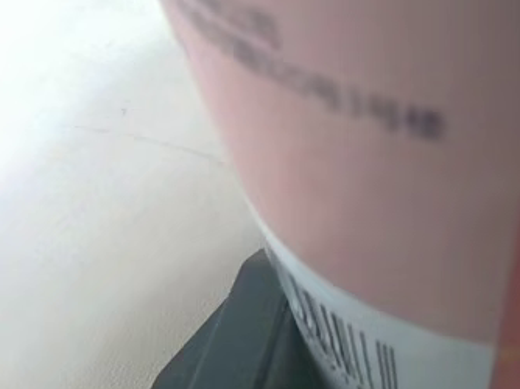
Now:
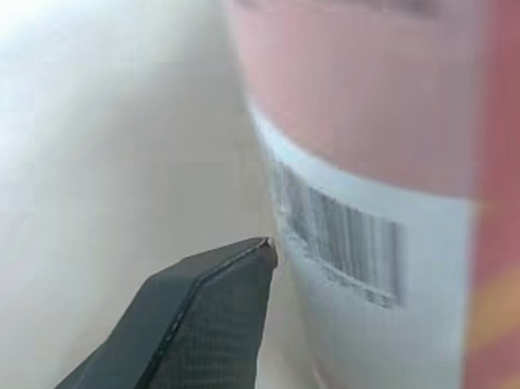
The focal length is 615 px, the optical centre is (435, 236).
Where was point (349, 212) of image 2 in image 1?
moved
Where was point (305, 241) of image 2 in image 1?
moved
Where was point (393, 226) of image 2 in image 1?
moved
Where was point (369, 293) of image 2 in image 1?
moved
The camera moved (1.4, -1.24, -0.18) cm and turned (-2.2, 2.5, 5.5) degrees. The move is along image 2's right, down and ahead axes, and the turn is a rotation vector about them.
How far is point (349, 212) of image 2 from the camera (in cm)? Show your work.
Same point in image 1: it moved, so can't triangulate
Depth ≈ 6.6 cm
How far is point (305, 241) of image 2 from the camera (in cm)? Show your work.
Same point in image 1: it moved, so can't triangulate
Depth ≈ 7.2 cm
